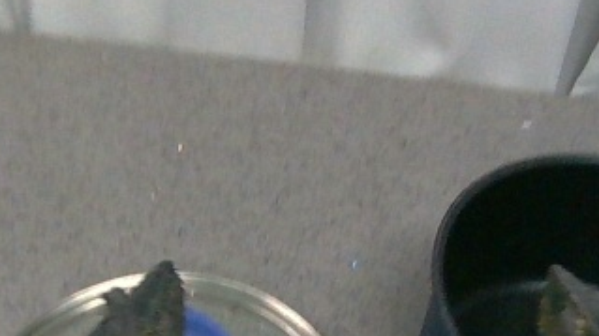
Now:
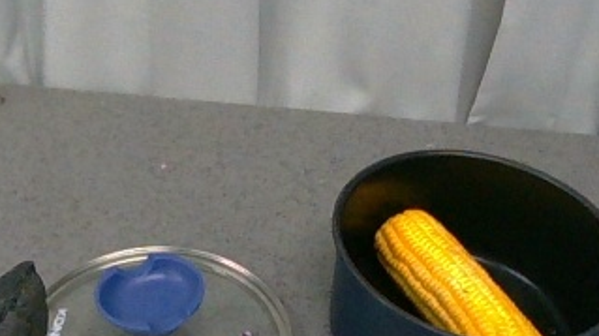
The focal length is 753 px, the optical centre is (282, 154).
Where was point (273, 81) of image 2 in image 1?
[322, 33]
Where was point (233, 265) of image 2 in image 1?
[276, 306]
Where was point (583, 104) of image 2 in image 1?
out of view
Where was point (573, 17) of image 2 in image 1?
out of view
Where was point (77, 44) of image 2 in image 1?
out of view
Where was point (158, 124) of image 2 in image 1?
[175, 88]
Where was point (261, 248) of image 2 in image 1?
[312, 274]
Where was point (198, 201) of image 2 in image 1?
[225, 200]
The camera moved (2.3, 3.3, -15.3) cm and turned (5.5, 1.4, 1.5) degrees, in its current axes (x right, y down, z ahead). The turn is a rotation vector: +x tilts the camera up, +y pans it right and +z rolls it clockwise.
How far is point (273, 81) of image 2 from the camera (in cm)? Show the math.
Match in image 1: (322, 33)
Lens distortion: small
Corrected for the turn = (322, 33) rotated by (-5.5, -1.4, -1.5) degrees = (301, 106)
Disparity in x = 301 - 273 = 28 px
Pixels from centre = 301 - 282 = 19 px
Depth = (focal length * move right - pixels from centre * move ahead) / disparity = (753 * 2.3 - 19 * (-15.3)) / 28 = (1731.9 - (-290.7)) / 28 = 2022.6 / 28 = 72.2 cm
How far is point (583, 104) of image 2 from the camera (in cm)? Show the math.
Match in image 1: out of view, so can't triangulate
Estimated depth: about 69.8 cm
